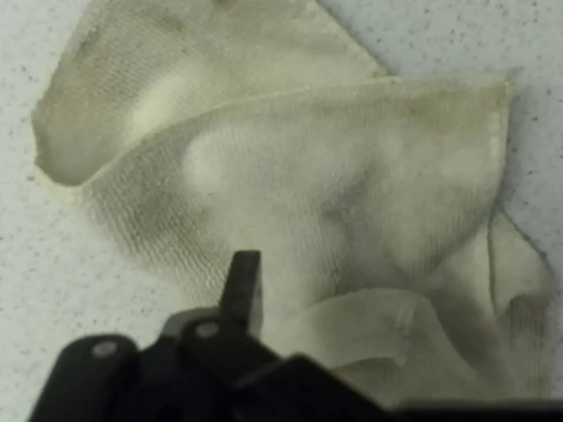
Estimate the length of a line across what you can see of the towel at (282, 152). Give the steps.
True size ≈ 21.0 cm
Edge pixels: (72, 33), (550, 305)
Apparent size = √((550 − 72)² + (305 − 33)²) = 550 px
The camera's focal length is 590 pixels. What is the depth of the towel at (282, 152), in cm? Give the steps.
Distance from the camera = focal length × true size ÷ apparent size = 590 × 21.0 ÷ 550 = 22.5 cm
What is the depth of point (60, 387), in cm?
9.8
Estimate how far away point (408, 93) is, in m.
0.207
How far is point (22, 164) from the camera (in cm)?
22.8
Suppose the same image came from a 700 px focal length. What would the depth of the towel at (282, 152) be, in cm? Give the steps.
Distance from the camera = focal length × true size ÷ apparent size = 700 × 21.0 ÷ 550 = 26.7 cm
